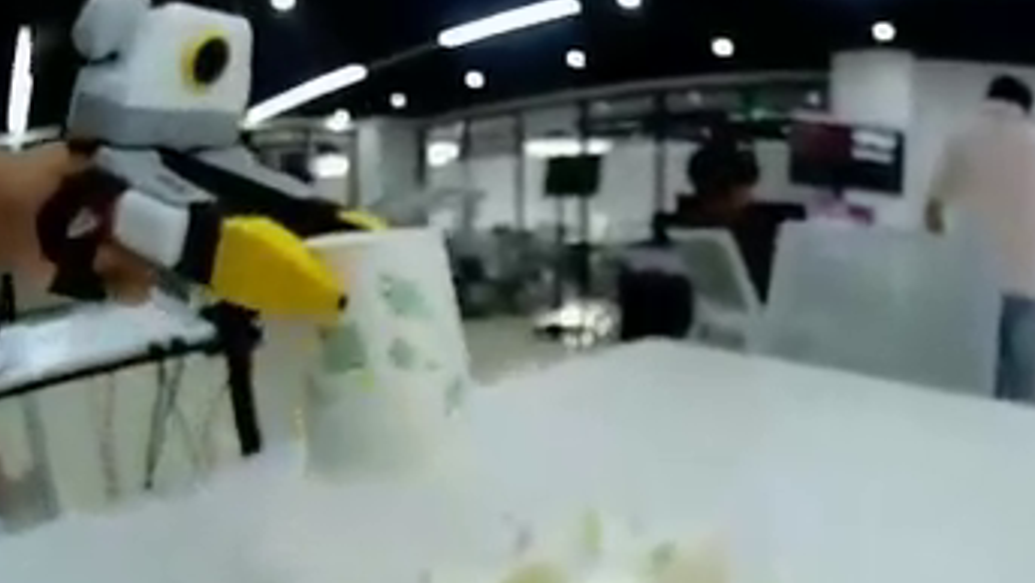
### What is the true length of the paper cup located at column 387, row 382, not its size in pixels, in inches?
Measured along its longest side, the paper cup located at column 387, row 382 is about 3.2 inches.

### The paper cup located at column 387, row 382 width, in inches?
From the image, the width of the paper cup located at column 387, row 382 is estimated at 2.1 inches.

